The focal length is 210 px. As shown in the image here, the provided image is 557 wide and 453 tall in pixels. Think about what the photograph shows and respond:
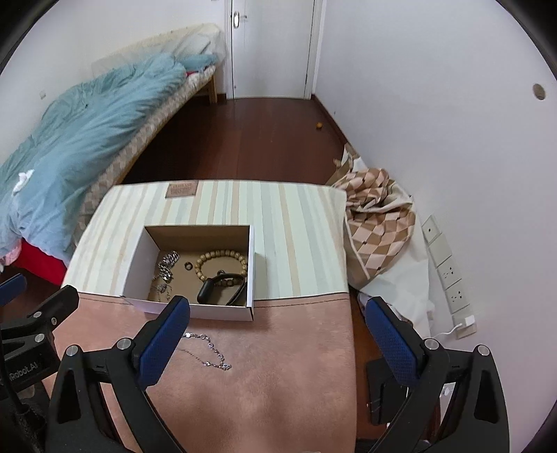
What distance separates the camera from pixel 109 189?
0.512m

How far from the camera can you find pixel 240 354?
0.855ft

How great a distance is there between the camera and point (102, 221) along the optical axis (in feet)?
1.245

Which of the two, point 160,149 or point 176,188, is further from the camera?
point 160,149

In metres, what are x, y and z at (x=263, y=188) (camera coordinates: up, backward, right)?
(0.104, -0.451, -0.027)

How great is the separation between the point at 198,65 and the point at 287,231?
172.2 centimetres

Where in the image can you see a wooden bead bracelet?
[221,263]

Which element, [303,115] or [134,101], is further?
[303,115]

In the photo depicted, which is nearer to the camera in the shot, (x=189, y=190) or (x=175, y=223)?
(x=175, y=223)

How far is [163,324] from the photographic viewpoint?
0.077 m

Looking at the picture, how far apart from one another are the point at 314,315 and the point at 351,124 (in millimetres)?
1370

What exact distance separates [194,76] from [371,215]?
1.483m

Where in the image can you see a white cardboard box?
(195, 312)

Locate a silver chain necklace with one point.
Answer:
[209,350]

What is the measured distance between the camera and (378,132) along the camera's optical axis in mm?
932

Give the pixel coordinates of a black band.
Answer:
(219, 284)

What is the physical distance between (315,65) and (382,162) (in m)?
1.628

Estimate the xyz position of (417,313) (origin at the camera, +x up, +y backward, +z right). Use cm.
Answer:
(-23.0, -51.3, 42.3)

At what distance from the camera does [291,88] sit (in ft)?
6.406

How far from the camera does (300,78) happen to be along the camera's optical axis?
184.6 centimetres

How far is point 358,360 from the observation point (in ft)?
2.063

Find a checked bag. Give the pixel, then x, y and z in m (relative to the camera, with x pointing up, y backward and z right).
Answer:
(379, 226), at (0.038, -0.717, 0.374)
